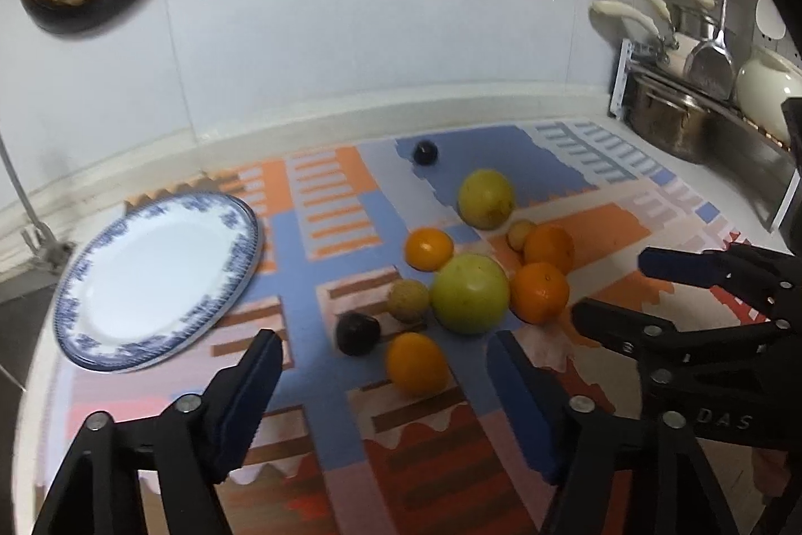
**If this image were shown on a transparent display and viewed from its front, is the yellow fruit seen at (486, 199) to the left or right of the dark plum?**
right

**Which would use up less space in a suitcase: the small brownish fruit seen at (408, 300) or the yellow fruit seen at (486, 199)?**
the small brownish fruit

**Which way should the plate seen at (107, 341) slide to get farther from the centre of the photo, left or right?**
left

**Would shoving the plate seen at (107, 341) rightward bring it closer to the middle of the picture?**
yes

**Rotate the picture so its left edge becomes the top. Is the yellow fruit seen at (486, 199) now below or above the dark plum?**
below

